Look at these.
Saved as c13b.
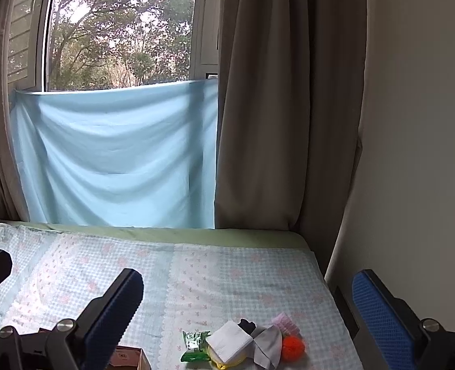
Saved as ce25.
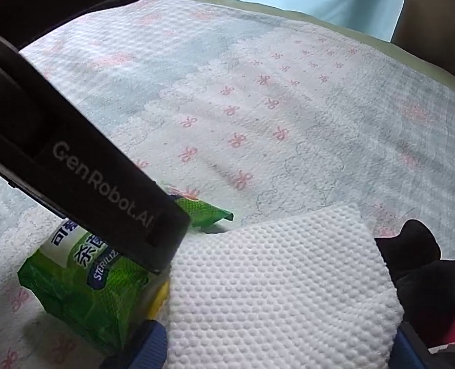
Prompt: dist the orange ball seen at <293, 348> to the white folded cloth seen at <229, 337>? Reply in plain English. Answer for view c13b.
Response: A straight line from the orange ball seen at <293, 348> to the white folded cloth seen at <229, 337> would be 6.7 in long.

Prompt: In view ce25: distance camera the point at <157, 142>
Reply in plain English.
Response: The camera's distance to the point at <157, 142> comes out to 9.5 in.

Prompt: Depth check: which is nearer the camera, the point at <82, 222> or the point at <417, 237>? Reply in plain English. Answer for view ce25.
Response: Depth-wise, of the point at <82, 222> and the point at <417, 237>, the nearer is the point at <82, 222>.

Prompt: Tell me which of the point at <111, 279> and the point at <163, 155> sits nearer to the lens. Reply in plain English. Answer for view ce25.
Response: When the point at <111, 279> and the point at <163, 155> are compared by distance to the camera, the closer is the point at <111, 279>.

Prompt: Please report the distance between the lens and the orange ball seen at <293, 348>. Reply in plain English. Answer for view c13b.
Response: Looking through the camera, the orange ball seen at <293, 348> is about 19.8 in away.

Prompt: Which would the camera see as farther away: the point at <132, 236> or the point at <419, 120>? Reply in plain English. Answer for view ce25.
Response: Checking the point at <132, 236> against the point at <419, 120>, the farther from the camera turns out to be the point at <419, 120>.

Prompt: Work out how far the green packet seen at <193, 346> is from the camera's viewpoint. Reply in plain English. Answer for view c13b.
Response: The range from the camera to the green packet seen at <193, 346> is 20.9 in.

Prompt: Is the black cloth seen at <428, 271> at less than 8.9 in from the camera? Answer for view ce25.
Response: yes

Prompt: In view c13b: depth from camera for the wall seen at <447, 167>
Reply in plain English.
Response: The wall seen at <447, 167> appears at a camera distance of 17.0 in.

